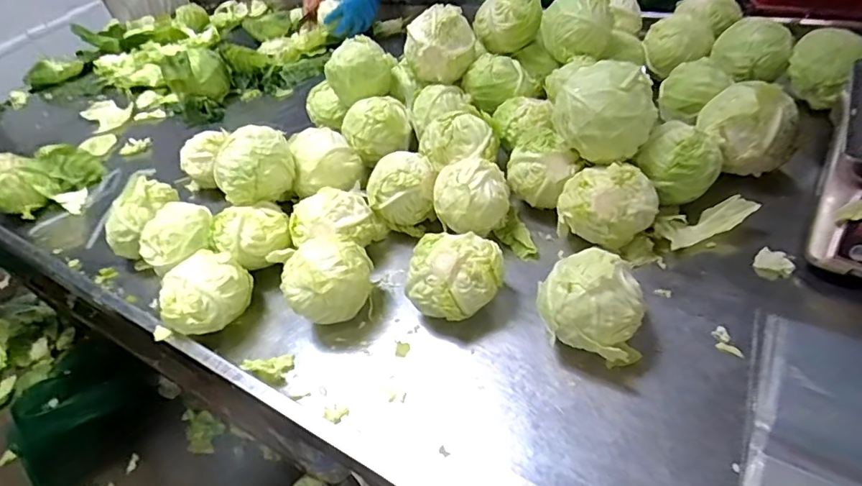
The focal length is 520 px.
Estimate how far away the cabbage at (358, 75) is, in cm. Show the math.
Endpoints: (348, 38), (348, 107)
Actual size ~ 12.8 cm
Size in the image = 107 - 38 = 69 px
Depth = focal length * actual size / size in the image = 520 * 12.8 / 69 = 96.5 cm
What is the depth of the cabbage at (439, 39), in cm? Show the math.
Endpoints: (439, 4), (439, 83)
Actual size ~ 14.6 cm
Size in the image = 83 - 4 = 79 px
Depth = focal length * actual size / size in the image = 520 * 14.6 / 79 = 96.1 cm
